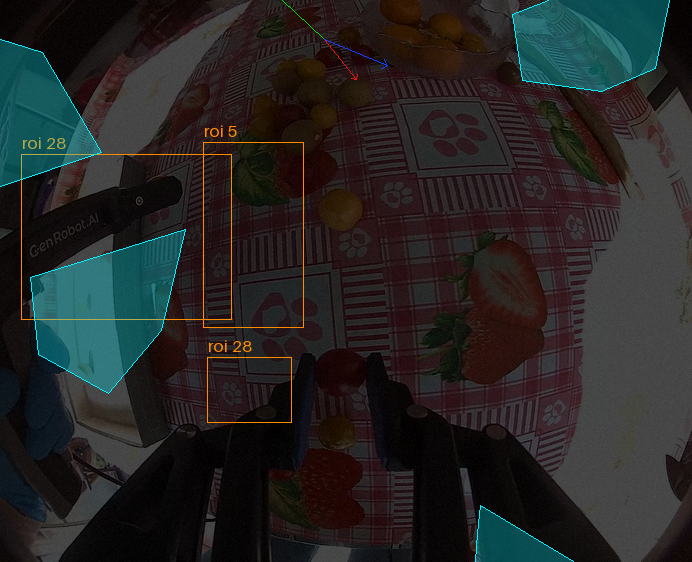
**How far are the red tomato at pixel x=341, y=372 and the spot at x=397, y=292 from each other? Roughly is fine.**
6 centimeters

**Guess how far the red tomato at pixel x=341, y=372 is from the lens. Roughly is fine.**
11 centimeters

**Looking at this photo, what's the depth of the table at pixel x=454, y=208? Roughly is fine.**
15 centimeters

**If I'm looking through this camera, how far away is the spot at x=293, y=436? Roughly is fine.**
7 centimeters

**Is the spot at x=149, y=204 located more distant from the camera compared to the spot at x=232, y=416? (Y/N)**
N

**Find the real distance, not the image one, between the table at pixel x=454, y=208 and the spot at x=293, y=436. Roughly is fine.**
15 centimeters

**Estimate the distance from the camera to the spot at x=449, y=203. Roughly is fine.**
15 centimeters

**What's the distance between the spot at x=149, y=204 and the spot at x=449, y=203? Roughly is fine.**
18 centimeters

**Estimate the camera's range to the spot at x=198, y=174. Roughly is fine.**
19 centimeters

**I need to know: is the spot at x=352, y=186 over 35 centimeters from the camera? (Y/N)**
N

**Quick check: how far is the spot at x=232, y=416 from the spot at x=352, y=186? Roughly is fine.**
18 centimeters

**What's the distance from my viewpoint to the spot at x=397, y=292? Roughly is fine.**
15 centimeters

